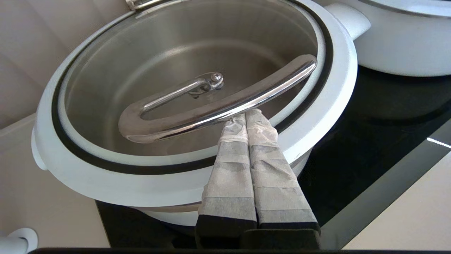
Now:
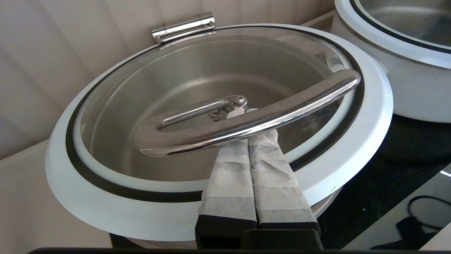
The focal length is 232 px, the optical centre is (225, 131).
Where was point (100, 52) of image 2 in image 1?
[73, 22]
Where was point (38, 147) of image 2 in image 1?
[17, 125]
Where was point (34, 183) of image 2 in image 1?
[17, 162]
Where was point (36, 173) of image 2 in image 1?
[19, 152]
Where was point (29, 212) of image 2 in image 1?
[14, 190]
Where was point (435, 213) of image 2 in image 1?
[417, 165]
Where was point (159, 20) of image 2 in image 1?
out of view
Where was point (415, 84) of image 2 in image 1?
[400, 37]
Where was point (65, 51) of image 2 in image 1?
[32, 21]
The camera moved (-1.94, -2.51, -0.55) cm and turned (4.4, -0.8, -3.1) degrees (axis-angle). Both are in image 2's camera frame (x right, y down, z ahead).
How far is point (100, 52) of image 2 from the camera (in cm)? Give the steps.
In image 1: (73, 22)
Lens distortion: small
With the camera's turn undone = (73, 22) rotated by (-4.4, 0.8, 3.1) degrees = (88, 36)
Shift in y = 36 - 52 = -16 px
Pixels from centre = 36 - 131 = -95 px
Depth = (focal length * move down - pixels from centre * move ahead) / shift = (232 * (-2.51) - (-95) * (-0.55)) / (-16) = (-582.32 - 52.25) / (-16) = -634.57 / (-16) = 39.7 cm
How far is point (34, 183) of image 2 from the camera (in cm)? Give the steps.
In image 1: (17, 162)
Lens distortion: small
With the camera's turn undone = (17, 162) rotated by (-4.4, 0.8, 3.1) degrees = (19, 169)
Shift in x = 19 - 34 = -15 px
Pixels from centre = 19 - 225 = -206 px
Depth = (focal length * move right - pixels from centre * move ahead) / shift = (232 * (-1.94) - (-206) * (-0.55)) / (-15) = (-450.08 - 113.3) / (-15) = -563.38 / (-15) = 37.6 cm
